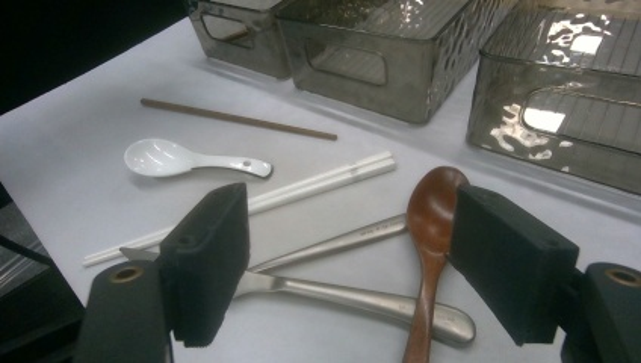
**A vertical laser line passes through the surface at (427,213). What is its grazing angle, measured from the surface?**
72 deg

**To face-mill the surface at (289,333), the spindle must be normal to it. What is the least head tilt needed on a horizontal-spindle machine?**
90 deg

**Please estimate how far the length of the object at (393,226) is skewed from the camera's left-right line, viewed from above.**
16 deg

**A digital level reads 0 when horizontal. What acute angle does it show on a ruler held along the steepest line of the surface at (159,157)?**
21 deg

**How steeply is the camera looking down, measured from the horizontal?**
48 deg

